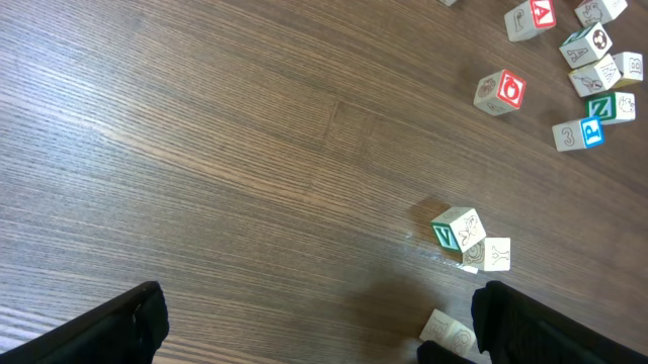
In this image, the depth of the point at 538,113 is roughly 14.1 inches.
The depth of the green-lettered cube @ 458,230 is 11.1 inches.
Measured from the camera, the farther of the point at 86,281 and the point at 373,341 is the point at 373,341.
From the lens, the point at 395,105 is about 11.9 inches away.
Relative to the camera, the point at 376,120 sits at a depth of 11.7 inches.
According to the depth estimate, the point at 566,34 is 14.8 inches from the camera.
